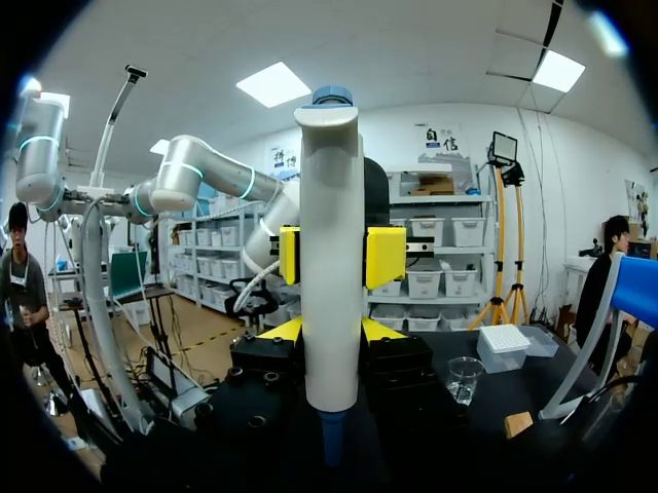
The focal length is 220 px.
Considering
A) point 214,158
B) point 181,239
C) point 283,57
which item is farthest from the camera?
point 181,239

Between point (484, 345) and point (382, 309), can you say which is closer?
point (484, 345)

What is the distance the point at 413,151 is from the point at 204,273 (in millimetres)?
3177

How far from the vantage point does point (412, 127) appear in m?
2.11

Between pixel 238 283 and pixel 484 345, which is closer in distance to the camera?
pixel 484 345

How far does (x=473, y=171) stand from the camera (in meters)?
1.87

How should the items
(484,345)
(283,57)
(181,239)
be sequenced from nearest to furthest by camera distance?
1. (484,345)
2. (283,57)
3. (181,239)

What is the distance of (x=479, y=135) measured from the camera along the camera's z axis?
181.1cm

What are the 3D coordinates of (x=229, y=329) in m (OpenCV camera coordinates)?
(-1.201, 1.042, 2.164)

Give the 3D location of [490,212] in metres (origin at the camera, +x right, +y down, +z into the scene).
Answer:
(1.457, -0.254, 1.610)

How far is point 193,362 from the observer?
1.36 metres

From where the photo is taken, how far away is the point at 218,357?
1523 mm

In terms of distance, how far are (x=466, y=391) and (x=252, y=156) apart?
3.49 m

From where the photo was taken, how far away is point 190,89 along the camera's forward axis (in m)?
1.55

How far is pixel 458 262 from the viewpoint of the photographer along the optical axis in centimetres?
182.5

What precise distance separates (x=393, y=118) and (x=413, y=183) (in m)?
0.89

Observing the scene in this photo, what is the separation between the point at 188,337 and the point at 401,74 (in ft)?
11.48

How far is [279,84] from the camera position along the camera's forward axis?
5.752ft

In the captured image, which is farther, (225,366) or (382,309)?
(382,309)

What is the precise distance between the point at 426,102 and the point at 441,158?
74.9 cm

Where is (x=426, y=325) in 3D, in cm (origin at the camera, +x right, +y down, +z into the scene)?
(81.0, 74.6, 166.6)

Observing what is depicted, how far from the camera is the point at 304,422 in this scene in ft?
0.83

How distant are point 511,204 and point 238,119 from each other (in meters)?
3.46
